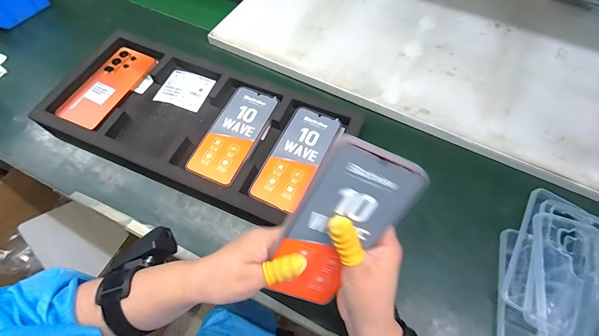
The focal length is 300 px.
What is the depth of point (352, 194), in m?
0.253
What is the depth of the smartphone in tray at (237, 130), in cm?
46.7
